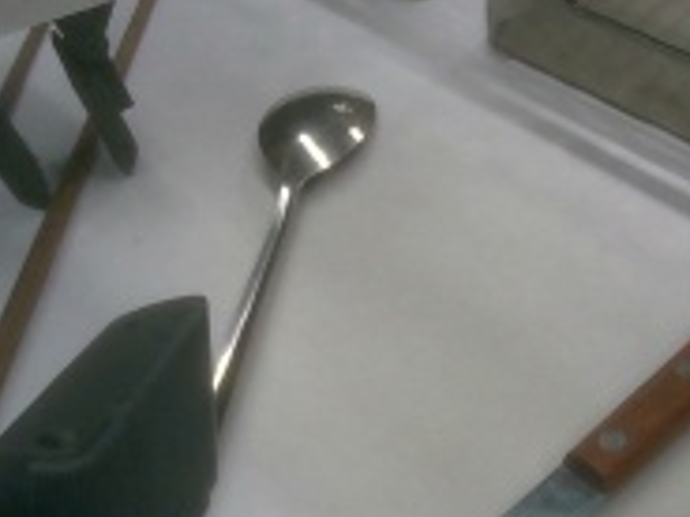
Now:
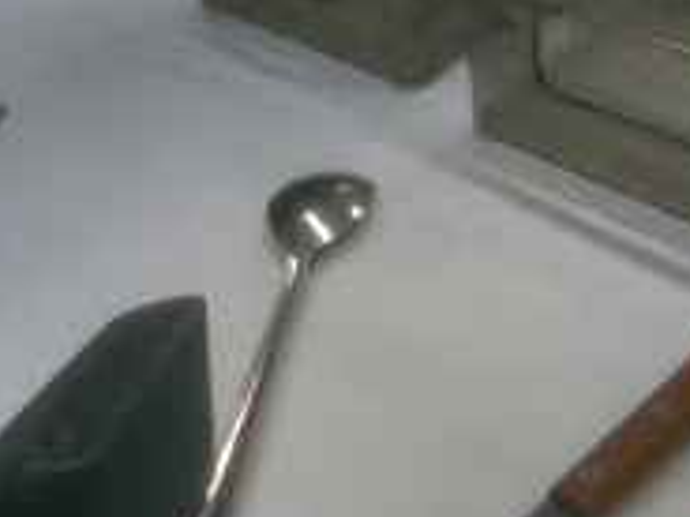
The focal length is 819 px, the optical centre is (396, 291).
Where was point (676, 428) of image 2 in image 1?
out of view
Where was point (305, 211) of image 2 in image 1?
[300, 133]
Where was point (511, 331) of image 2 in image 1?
[525, 274]
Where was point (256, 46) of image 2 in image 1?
out of view
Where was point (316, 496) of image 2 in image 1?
[313, 452]
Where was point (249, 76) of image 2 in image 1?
out of view
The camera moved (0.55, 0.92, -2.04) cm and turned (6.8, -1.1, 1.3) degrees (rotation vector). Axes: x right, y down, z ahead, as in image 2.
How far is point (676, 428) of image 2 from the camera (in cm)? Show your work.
Match in image 1: out of view, so can't triangulate
Depth ≈ 20.4 cm
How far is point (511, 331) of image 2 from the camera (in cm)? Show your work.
Match in image 1: (525, 274)
Lens distortion: small
Without the rotation = (525, 274) rotated by (-6.8, 1.1, -1.3) degrees = (542, 368)
Shift in y = 368 - 331 = 37 px
Pixels from centre = 368 - 291 = 77 px
Depth = (focal length × move down - pixels from centre × move ahead) / shift = (819 × 0.92 - 77 × (-2.04)) / 37 = (753.48 - (-157.08)) / 37 = 910.56 / 37 = 24.6 cm
